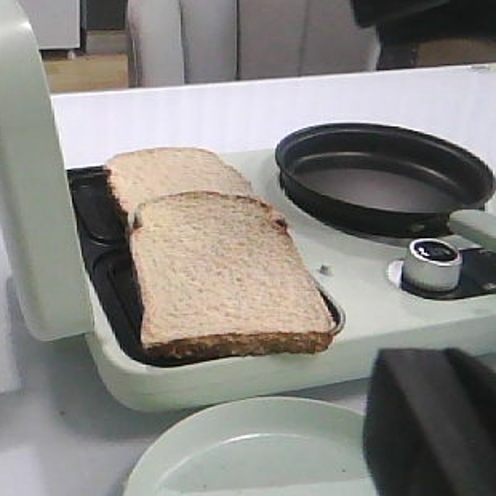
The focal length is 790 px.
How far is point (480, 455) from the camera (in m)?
0.09
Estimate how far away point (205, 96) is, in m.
0.95
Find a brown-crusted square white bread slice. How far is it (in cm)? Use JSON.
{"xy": [228, 288], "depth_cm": 45.4}
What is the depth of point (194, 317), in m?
0.43
